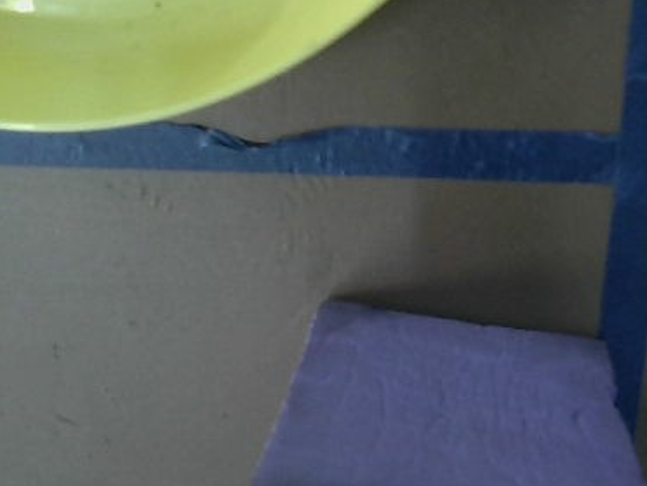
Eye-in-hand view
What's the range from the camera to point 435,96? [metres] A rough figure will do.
The depth is 0.14 m.
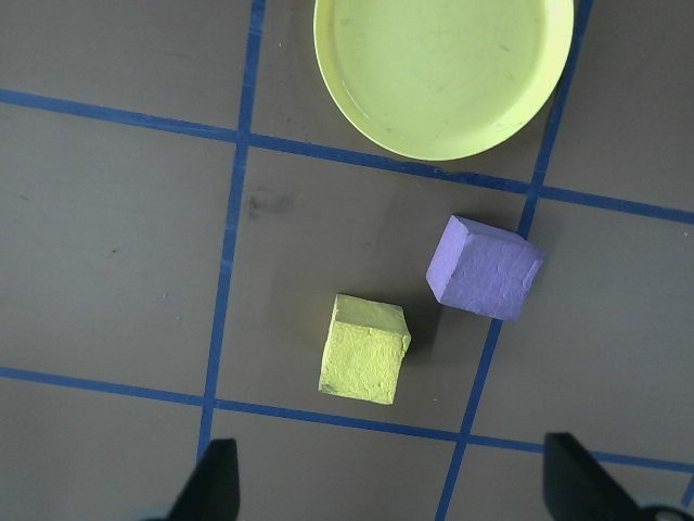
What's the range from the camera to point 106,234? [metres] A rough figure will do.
The depth is 0.41 m.
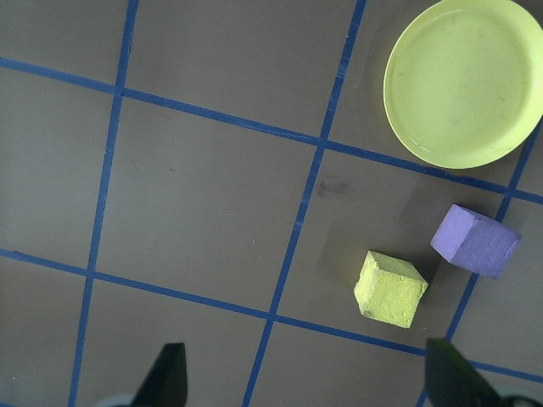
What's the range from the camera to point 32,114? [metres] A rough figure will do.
The depth is 0.46 m.
